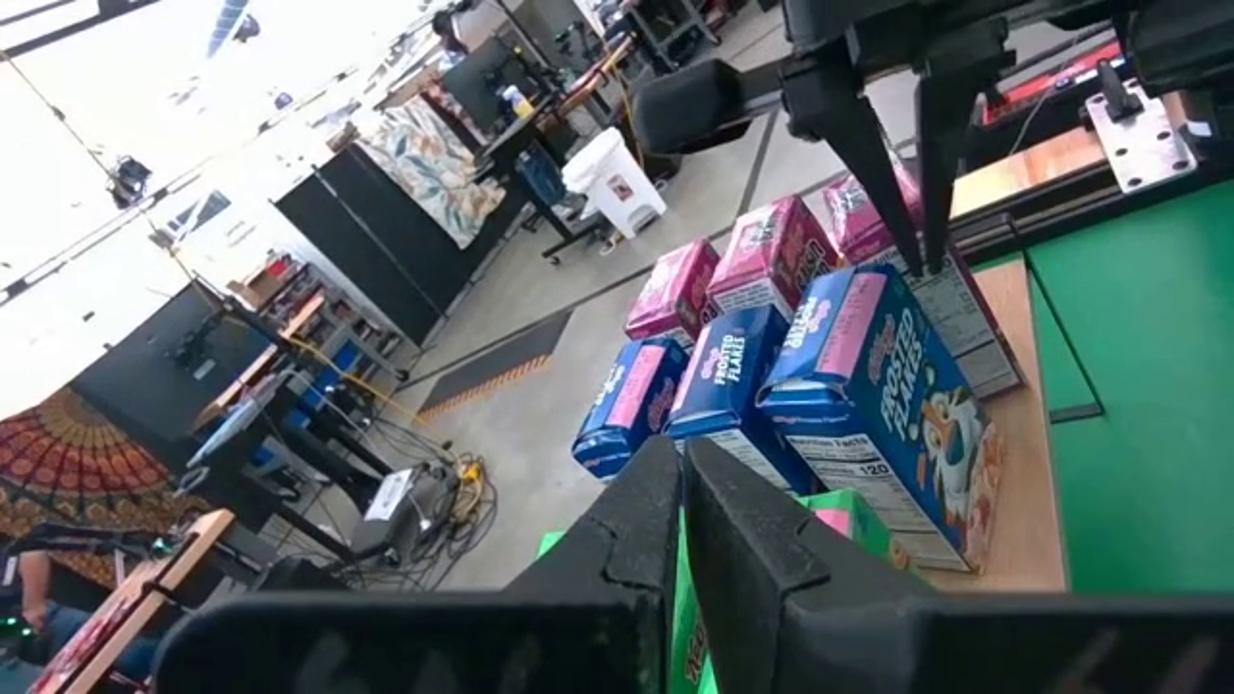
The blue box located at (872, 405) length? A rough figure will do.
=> Approx. 13 cm
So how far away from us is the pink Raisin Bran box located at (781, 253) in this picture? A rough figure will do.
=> Approx. 33 cm
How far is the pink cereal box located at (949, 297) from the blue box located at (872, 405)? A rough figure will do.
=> Approx. 10 cm
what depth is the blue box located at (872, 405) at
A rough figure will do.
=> Approx. 23 cm
